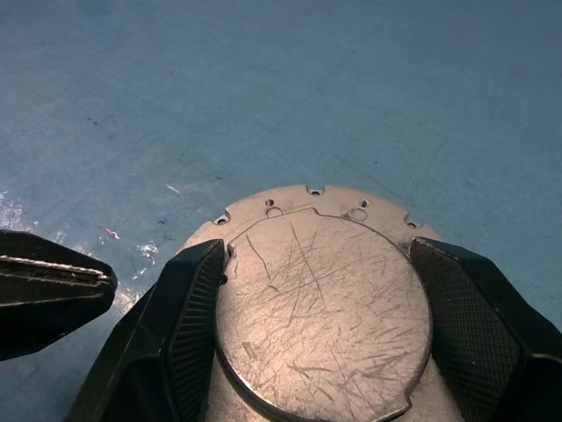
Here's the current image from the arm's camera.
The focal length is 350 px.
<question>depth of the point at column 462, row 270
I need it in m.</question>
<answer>0.076 m</answer>
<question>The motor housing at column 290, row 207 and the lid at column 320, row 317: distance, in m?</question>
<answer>0.044 m</answer>
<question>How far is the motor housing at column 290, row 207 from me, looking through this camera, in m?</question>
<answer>0.119 m</answer>
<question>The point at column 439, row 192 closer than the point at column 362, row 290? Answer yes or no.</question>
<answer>no</answer>
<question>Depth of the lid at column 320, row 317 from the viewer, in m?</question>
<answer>0.086 m</answer>
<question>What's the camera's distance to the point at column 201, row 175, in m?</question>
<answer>0.183 m</answer>
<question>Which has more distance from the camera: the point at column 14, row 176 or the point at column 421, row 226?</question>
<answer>the point at column 14, row 176</answer>
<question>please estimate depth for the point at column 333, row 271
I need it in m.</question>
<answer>0.095 m</answer>
